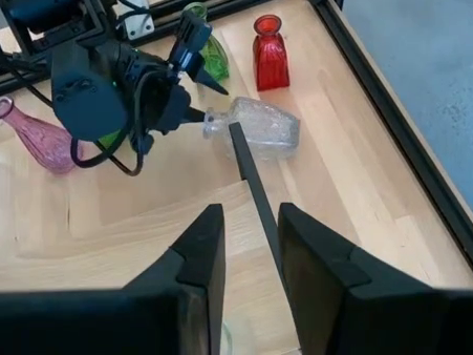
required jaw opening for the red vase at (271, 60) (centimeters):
4.5
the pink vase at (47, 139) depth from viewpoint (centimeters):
49.9
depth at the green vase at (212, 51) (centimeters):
54.1
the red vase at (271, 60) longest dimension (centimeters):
11.2
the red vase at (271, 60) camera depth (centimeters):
49.2
